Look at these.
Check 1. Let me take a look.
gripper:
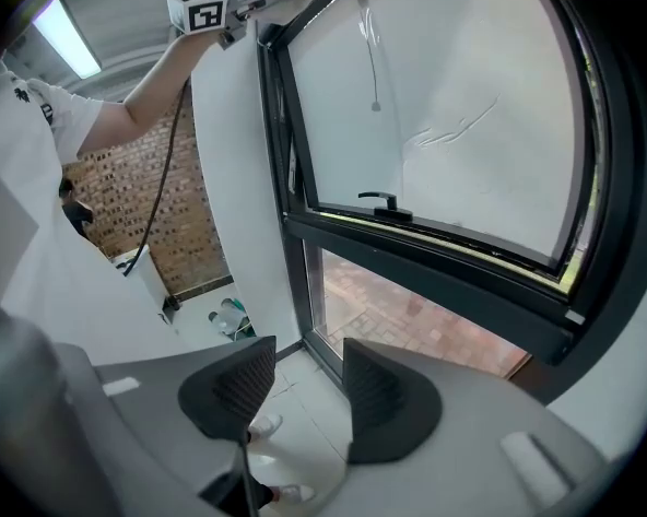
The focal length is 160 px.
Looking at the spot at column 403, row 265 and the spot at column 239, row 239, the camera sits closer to the spot at column 403, row 265.
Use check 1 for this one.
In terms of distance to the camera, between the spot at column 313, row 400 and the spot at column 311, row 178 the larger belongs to the spot at column 313, row 400.
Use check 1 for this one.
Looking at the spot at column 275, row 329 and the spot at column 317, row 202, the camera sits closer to the spot at column 317, row 202.
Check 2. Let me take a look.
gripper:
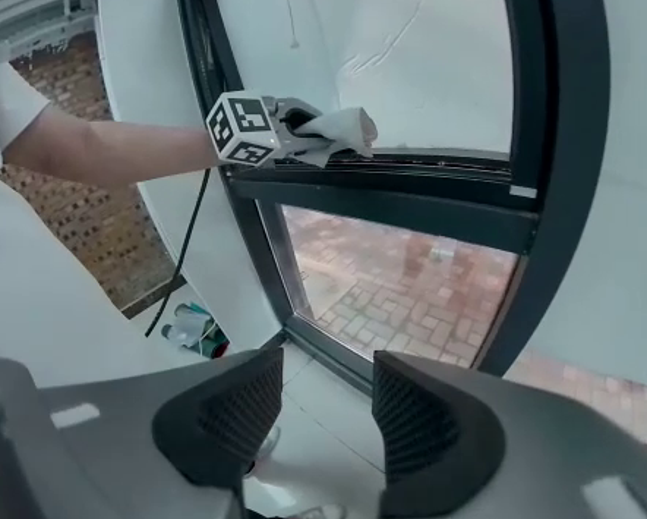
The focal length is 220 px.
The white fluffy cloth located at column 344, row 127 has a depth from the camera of 29.7 cm.
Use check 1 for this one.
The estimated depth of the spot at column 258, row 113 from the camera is 46.3 cm.
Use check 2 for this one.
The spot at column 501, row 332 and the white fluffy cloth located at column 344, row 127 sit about 41.9 cm from each other.
